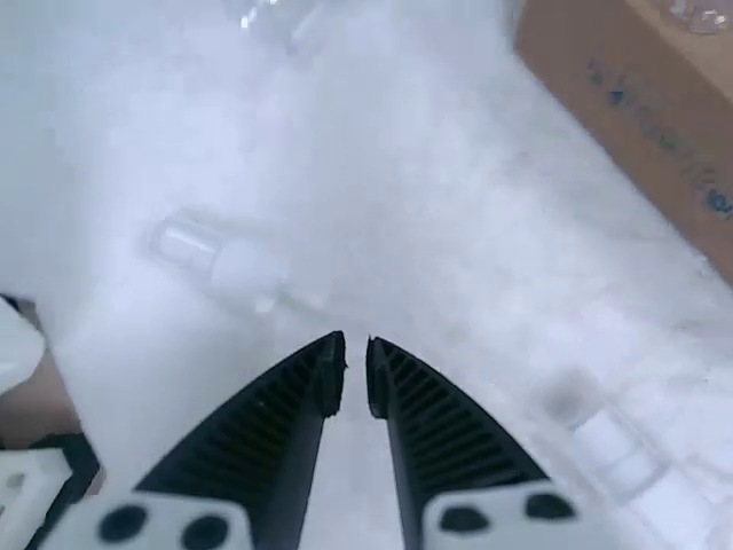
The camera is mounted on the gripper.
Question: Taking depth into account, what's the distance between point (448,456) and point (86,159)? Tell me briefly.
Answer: The distance is about 171 millimeters.

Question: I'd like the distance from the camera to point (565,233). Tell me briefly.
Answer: About 175 millimeters.

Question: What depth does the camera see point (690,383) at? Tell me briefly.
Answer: The depth is 162 millimeters.

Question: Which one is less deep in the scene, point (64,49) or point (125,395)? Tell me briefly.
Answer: Point (125,395), it seems.

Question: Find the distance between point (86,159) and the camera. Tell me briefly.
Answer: Estimated at 189 millimeters.

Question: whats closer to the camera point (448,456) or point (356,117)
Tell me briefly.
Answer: Pretty sure it's point (448,456).

